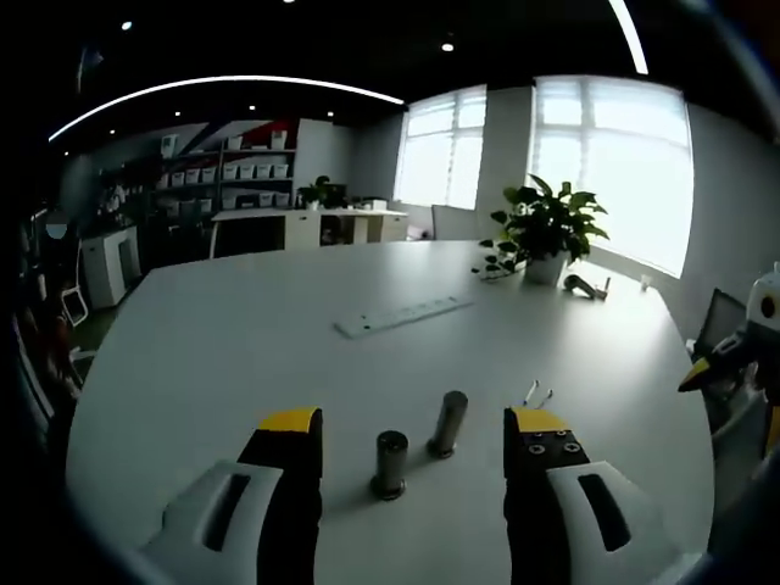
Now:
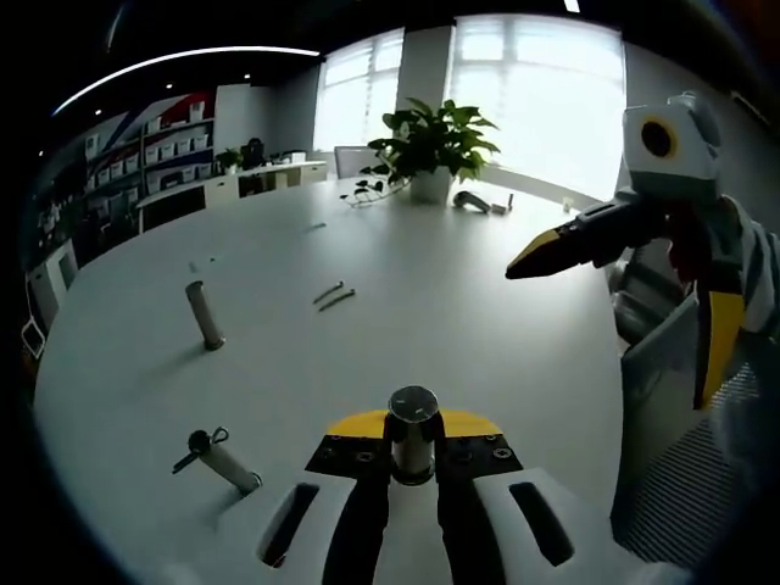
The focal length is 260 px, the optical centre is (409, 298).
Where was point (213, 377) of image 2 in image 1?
[458, 489]
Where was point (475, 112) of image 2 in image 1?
[591, 198]
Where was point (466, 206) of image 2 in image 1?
[575, 290]
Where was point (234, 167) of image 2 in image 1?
[316, 203]
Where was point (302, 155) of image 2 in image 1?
[384, 203]
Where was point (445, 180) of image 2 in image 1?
[560, 263]
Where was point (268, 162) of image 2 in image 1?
[350, 205]
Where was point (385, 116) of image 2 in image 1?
[507, 190]
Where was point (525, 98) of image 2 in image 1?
[604, 167]
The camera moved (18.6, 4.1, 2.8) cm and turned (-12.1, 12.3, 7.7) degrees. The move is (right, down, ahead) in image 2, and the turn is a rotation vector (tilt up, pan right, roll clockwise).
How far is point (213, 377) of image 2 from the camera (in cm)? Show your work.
Match in image 1: (458, 489)
Lens distortion: too large to triangulate
Depth ≈ 16.8 cm
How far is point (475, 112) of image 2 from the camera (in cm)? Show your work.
Match in image 1: (591, 198)
Lens distortion: too large to triangulate
Depth ≈ 61.2 cm
